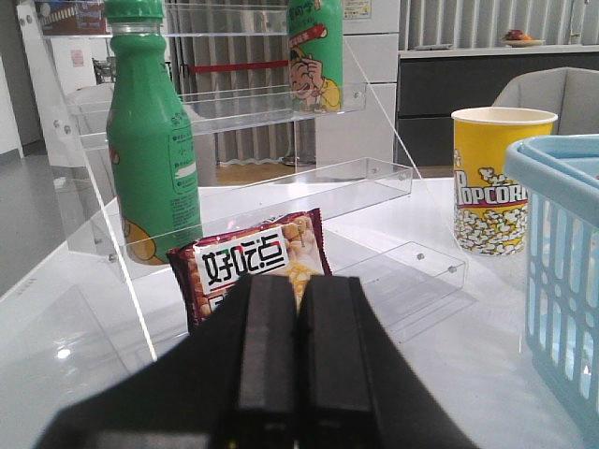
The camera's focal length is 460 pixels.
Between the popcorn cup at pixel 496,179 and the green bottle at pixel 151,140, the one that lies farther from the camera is the popcorn cup.
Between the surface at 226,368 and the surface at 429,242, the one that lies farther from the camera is the surface at 429,242.
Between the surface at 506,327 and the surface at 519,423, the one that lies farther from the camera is the surface at 506,327.
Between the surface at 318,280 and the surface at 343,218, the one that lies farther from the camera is the surface at 343,218.
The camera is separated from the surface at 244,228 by 39.8 centimetres.
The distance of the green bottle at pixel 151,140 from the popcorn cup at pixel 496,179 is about 40.7 centimetres.
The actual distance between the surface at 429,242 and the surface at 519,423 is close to 32.7 centimetres.
